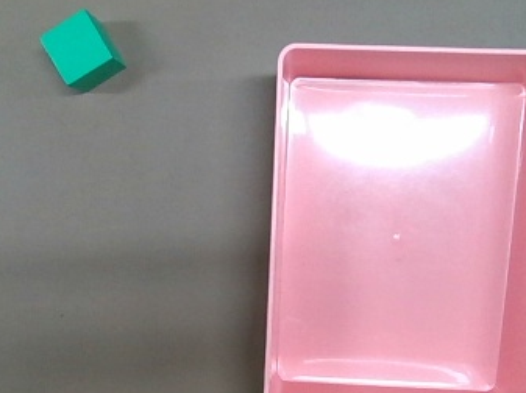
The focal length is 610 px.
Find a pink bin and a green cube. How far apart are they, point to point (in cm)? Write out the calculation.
Pink bin: at (428, 161), depth ≈ 57.4 cm
Green cube: at (85, 55), depth ≈ 52.8 cm
Offset in the image plane ≈ 32.6 cm
Depth offset = 57.4 − 52.8 = 4.6 cm
Distance = √(offset in the image plane² + depth offset²) = √(32.6² + 4.6²) = 32.9 cm
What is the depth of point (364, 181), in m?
0.582
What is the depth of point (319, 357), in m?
0.617
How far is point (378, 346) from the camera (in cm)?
61.1
